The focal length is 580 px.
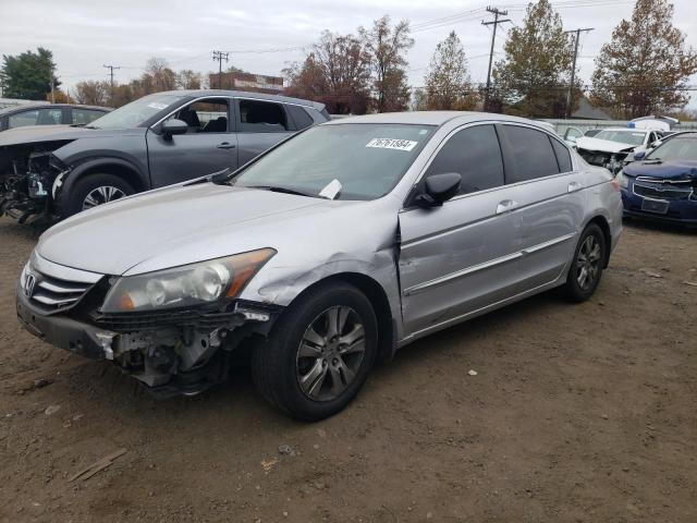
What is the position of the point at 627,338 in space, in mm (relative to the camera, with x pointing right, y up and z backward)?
(2069, -569, -4328)

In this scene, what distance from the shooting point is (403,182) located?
338cm

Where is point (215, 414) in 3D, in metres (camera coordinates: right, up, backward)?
(-0.70, -0.80, -3.06)

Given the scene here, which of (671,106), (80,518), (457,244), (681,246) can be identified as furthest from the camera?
(671,106)

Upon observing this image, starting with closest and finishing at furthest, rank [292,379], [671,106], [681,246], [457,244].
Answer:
[292,379] < [457,244] < [681,246] < [671,106]

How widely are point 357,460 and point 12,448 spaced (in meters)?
1.62

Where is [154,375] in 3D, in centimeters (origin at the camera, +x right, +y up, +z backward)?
(-87, -51, -261)

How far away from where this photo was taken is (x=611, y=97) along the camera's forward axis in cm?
4219

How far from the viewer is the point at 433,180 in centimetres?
330

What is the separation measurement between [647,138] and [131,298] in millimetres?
17560

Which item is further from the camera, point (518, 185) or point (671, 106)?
point (671, 106)

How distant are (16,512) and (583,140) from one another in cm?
1744

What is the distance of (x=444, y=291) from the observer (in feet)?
11.6

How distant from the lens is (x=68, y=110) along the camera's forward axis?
10586 millimetres

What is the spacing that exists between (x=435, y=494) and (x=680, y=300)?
154 inches

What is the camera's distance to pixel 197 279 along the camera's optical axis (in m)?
2.56

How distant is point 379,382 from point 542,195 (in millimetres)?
1929

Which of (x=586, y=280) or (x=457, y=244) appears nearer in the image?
(x=457, y=244)

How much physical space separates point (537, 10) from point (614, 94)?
9147mm

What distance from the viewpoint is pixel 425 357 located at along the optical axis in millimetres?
3861

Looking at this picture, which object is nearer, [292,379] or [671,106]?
[292,379]

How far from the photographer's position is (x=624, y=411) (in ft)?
10.6

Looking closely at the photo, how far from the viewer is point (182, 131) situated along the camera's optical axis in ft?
22.1
